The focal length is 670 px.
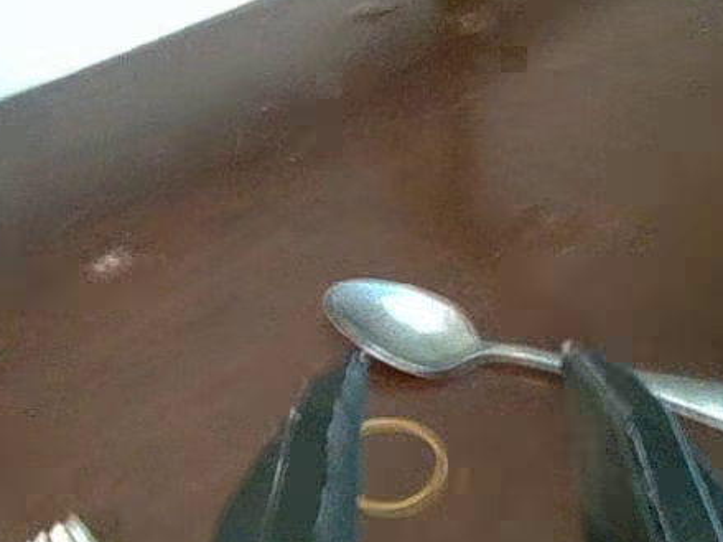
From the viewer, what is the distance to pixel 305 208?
37.6 cm

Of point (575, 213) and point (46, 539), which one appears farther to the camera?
point (575, 213)

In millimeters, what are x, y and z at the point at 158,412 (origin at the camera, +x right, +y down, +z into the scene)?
(-83, 58, 280)

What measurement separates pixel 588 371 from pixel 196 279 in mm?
276

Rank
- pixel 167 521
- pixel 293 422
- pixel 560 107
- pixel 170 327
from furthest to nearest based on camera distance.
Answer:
1. pixel 560 107
2. pixel 170 327
3. pixel 167 521
4. pixel 293 422

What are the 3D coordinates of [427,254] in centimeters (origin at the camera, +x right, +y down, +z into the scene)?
(3.3, -0.8, 33.1)

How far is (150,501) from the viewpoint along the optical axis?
0.806 ft

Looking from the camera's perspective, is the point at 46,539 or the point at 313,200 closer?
the point at 46,539

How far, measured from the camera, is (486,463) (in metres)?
0.241

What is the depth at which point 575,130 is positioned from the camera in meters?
0.398

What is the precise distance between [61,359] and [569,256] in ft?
0.789

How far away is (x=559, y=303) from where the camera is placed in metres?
0.291

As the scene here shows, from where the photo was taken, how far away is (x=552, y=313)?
0.943 ft

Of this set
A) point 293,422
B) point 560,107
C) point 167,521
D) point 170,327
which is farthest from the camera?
point 560,107

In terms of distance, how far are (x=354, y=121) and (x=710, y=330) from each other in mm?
260

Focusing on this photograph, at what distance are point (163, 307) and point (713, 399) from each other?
0.245 metres

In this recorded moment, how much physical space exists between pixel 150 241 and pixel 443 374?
7.40 inches

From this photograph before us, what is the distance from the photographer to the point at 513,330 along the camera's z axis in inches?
11.19

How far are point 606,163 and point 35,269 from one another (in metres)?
0.318

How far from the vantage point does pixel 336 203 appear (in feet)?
1.234

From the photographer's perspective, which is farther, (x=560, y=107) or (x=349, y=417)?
(x=560, y=107)

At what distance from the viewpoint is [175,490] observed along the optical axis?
24.9 cm

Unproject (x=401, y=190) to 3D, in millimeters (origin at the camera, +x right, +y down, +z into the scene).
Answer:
(22, -45, 376)
